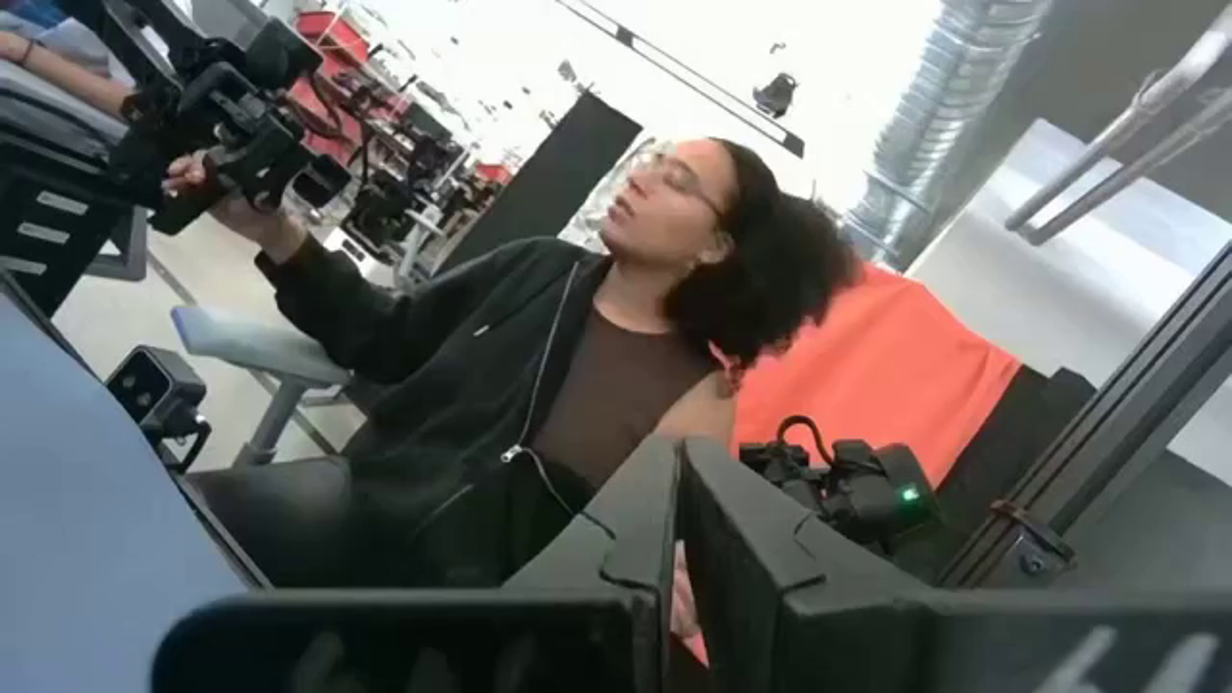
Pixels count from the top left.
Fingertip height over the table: 0.246 meters.
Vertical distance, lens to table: 0.259 meters.
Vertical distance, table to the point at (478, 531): 0.045 meters.
